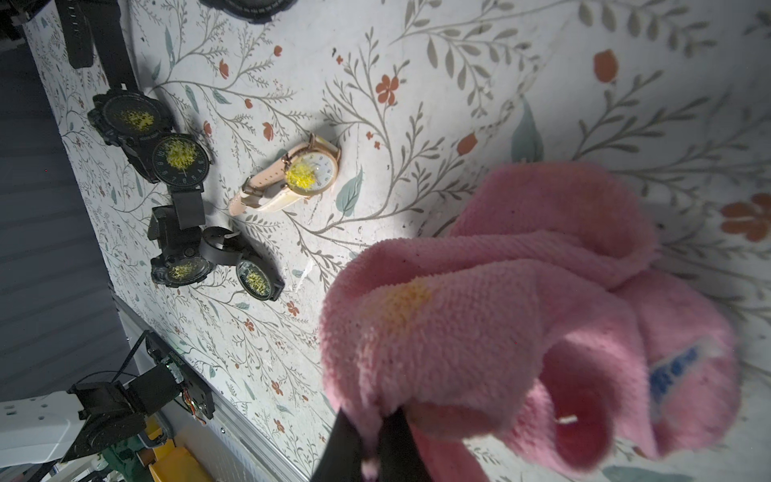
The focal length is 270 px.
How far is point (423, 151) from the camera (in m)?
0.136
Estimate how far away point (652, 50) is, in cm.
8.6
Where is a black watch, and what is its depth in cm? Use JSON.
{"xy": [261, 282], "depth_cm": 23.2}
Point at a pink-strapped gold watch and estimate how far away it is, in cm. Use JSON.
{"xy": [306, 168], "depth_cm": 15.4}
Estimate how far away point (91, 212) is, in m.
0.501
